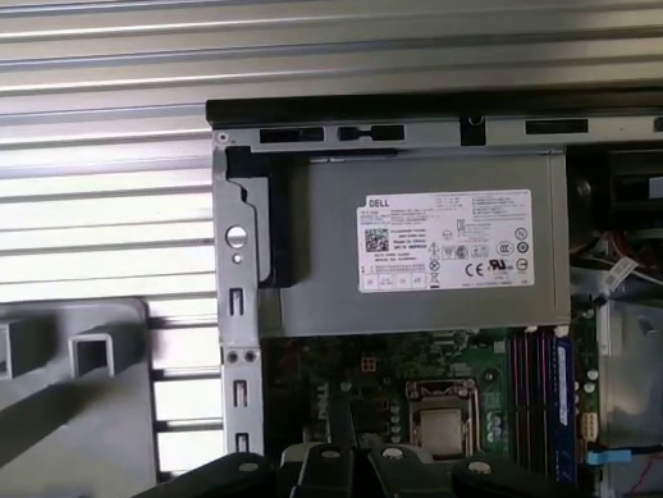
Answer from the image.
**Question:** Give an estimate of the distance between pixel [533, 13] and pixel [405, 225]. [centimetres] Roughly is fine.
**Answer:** Roughly 25 centimetres

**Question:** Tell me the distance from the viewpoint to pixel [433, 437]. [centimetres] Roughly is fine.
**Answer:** Roughly 36 centimetres

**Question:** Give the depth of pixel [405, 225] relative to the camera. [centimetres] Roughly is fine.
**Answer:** Roughly 23 centimetres

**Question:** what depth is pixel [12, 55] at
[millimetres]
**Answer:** Roughly 369 millimetres

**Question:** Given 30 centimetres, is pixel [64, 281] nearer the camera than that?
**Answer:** No

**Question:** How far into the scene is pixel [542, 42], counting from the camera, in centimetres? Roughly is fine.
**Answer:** Roughly 38 centimetres

